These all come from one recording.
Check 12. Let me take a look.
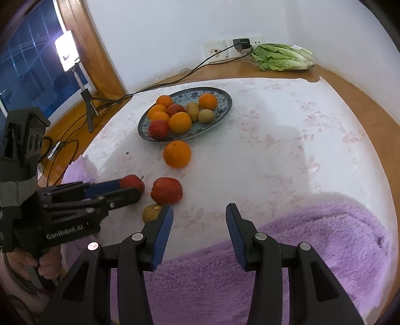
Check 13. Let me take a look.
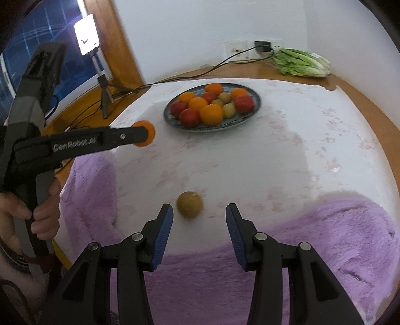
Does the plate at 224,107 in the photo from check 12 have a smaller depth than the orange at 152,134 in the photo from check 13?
No
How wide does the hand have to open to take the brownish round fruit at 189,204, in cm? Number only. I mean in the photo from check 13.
2.6
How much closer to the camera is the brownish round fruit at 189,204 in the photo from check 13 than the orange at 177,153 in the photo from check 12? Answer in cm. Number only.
4.3
